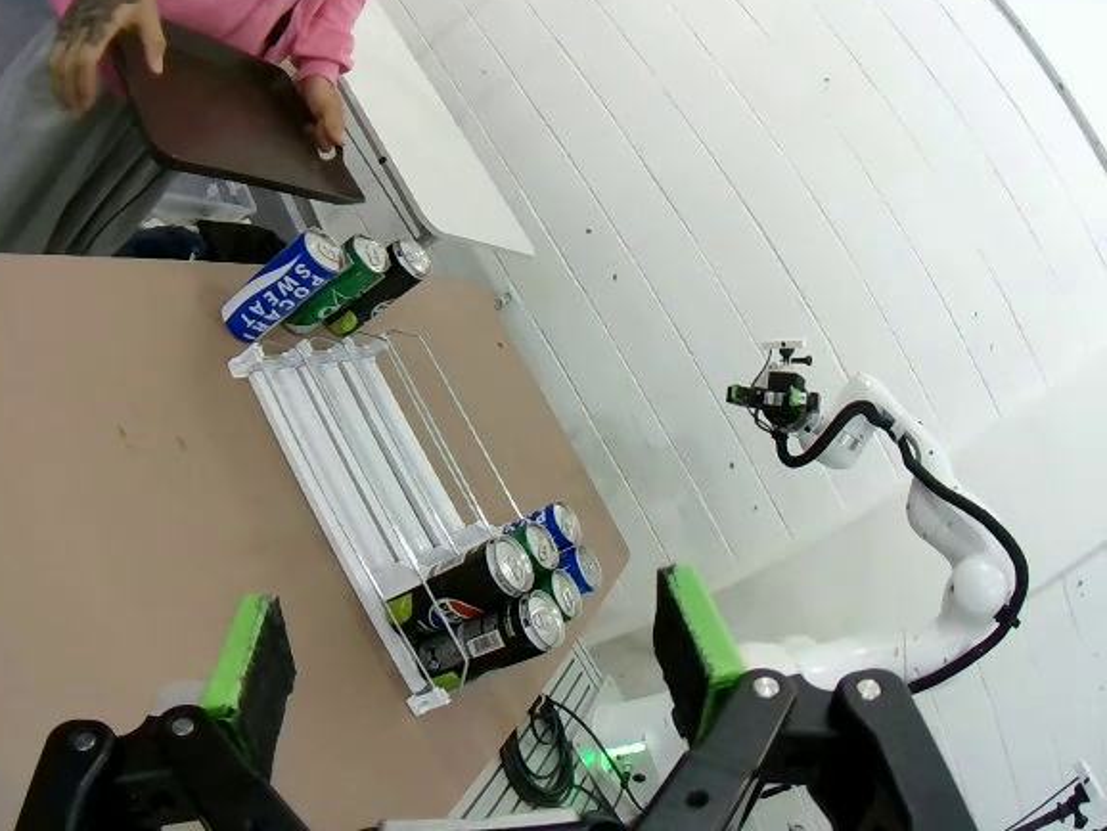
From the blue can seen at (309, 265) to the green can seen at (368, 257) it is 9.0 cm.
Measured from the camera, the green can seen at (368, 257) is 69.3 cm away.
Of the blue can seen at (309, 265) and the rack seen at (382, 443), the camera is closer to the blue can.
